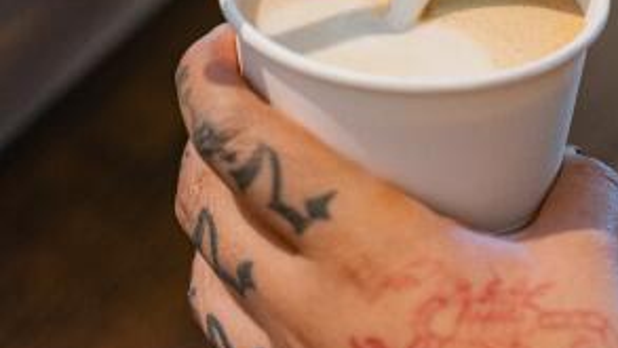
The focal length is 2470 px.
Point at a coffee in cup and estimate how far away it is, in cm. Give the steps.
Position in the image: (448, 28)
Edge pixels: (249, 7), (583, 20)
Apparent span = √((583 − 249)² + (20 − 7)²) = 334 px
Actual span ≈ 8.1 cm
Depth = focal length × actual span ÷ apparent span = 2470 × 8.1 ÷ 334 = 59.9 cm
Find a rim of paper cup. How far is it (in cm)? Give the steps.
Position in the image: (395, 81)
Edge pixels: (222, 5), (593, 43)
Apparent span = √((593 − 222)² + (43 − 5)²) = 373 px
Actual span ≈ 8.3 cm
Depth = focal length × actual span ÷ apparent span = 2470 × 8.3 ÷ 373 = 55.0 cm
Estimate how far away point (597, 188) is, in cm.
59.9
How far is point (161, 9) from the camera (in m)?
0.802
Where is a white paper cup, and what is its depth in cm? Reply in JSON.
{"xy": [422, 121], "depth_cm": 54.2}
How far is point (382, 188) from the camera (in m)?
0.558
